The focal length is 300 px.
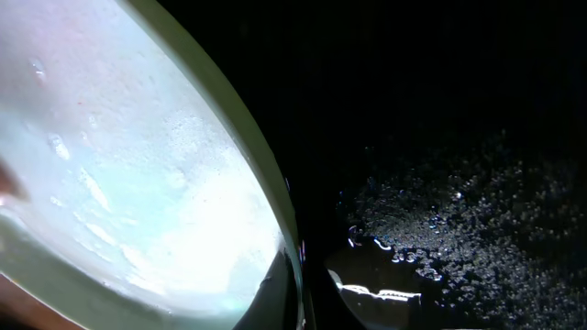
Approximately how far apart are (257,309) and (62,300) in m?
0.158

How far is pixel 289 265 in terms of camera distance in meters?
0.080

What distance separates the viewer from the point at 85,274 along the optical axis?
6.46 inches

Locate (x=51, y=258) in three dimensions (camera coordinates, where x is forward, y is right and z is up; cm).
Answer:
(15.8, -12.8, -5.1)

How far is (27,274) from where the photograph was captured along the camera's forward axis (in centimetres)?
15.5

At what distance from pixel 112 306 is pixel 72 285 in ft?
0.079

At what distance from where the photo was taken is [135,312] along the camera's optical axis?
166 millimetres

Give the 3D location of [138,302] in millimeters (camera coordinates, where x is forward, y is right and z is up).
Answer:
(164, -85, -78)

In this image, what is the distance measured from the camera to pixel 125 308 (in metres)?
0.166

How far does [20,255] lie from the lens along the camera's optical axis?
0.512ft

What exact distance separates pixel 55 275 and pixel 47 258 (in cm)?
1.1

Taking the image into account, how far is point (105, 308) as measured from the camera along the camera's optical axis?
0.541 ft

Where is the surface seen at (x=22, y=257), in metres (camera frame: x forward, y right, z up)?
(0.156, -0.142, -0.049)

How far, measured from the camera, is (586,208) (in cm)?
6.5

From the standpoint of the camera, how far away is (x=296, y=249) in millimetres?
84
